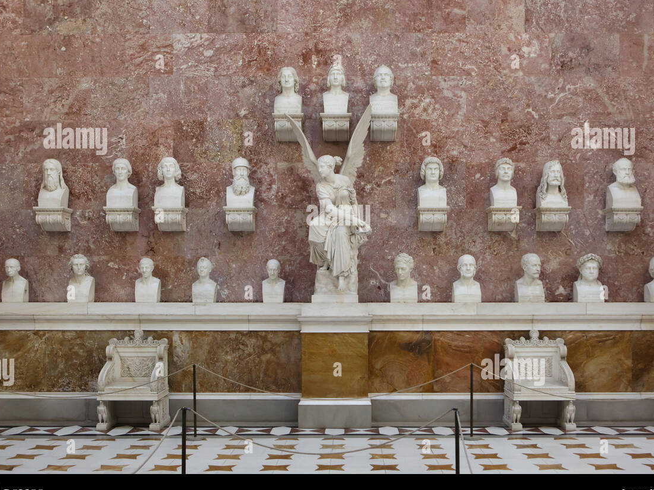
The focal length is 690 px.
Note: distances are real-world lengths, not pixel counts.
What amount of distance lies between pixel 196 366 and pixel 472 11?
19.4 feet

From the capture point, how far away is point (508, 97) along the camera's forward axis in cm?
913

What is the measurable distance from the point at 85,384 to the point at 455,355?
15.3ft

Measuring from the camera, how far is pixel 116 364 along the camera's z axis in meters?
8.36

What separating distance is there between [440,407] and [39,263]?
18.3 feet

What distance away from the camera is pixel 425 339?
8.57 metres

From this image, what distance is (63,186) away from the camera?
358 inches

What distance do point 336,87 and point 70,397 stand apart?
17.0ft

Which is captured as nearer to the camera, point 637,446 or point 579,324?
point 637,446

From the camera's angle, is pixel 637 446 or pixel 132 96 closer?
pixel 637 446

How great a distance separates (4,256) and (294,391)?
4.30 metres

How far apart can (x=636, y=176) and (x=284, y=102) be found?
478 centimetres

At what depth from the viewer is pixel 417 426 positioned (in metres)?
8.47

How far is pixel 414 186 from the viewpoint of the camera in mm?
9137

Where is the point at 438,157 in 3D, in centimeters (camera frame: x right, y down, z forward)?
(149, -117, 913)

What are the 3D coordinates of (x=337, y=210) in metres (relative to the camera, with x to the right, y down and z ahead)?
(0.12, -0.41, 8.18)

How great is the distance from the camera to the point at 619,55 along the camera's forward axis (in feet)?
29.9

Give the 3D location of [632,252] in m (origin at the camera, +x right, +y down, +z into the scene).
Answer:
(4.07, 0.11, 9.06)

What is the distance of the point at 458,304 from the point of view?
855 cm

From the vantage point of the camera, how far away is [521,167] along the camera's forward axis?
9105 mm

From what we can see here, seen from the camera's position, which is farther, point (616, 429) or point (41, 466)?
point (616, 429)
